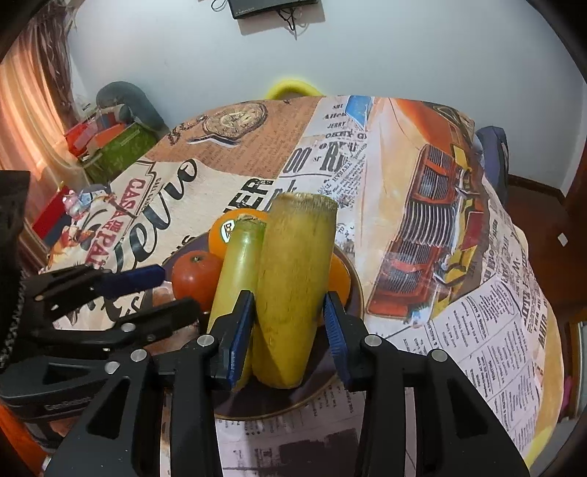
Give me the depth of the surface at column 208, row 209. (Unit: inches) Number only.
11.5
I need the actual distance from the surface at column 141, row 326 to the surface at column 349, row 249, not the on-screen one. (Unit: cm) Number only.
17.6
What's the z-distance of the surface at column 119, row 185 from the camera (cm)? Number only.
33.6
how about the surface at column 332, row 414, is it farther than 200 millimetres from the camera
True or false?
false
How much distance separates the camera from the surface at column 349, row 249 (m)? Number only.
0.204
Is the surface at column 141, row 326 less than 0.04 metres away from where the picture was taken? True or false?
false
